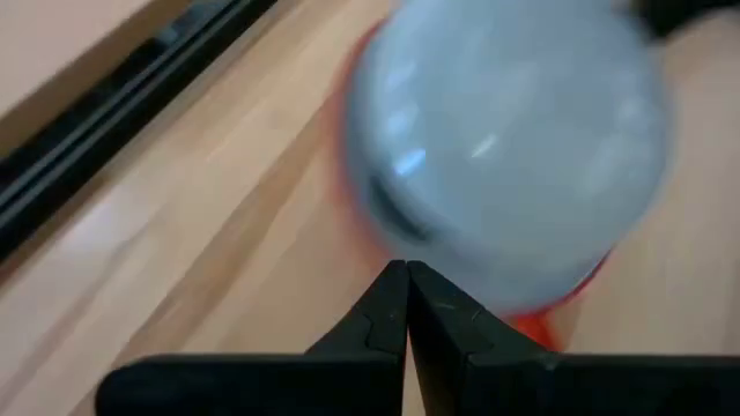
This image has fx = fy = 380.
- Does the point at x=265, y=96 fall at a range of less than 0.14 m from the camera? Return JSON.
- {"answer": false}
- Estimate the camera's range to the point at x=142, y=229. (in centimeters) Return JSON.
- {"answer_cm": 25.0}
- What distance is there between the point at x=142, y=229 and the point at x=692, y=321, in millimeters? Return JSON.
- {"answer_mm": 365}
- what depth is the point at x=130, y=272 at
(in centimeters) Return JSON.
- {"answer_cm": 23.8}
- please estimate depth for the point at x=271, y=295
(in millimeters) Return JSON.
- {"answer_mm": 235}
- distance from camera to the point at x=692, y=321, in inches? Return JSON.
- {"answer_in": 9.4}
